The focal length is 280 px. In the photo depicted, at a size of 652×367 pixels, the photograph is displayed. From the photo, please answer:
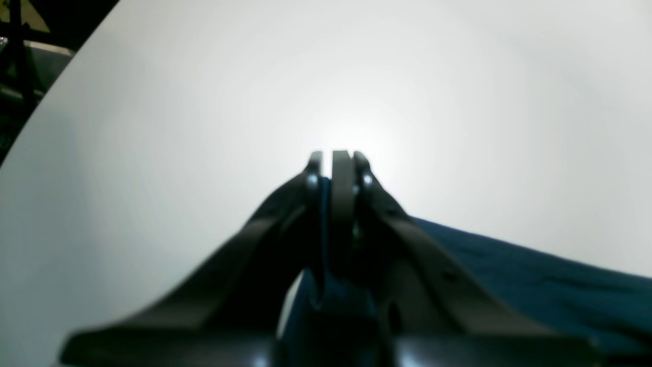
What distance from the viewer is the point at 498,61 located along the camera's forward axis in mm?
256

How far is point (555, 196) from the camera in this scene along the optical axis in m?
0.199

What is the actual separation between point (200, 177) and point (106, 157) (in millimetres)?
87

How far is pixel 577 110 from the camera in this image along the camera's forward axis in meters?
0.230

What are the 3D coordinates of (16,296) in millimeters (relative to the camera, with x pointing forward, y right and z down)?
(186, -218, 76)

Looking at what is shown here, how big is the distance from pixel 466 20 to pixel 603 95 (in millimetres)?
141

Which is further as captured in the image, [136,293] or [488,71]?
[488,71]

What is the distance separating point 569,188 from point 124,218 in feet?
1.084

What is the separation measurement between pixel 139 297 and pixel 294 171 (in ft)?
0.441

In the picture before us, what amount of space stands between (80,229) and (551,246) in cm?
33.5

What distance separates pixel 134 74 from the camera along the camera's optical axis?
0.874 feet

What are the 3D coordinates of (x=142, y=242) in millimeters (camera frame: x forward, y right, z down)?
(197, -136, 40)

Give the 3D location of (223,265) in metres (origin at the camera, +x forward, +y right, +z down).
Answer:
(0.064, -0.025, 0.018)

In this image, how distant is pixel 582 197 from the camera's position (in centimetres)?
19.8

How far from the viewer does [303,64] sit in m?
0.263

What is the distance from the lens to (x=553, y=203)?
19.7 cm

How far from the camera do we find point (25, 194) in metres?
0.218

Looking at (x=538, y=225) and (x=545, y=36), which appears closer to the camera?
(x=538, y=225)

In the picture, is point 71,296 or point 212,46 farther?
point 212,46

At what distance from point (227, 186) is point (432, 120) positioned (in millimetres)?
174

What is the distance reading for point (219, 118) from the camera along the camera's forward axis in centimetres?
24.0
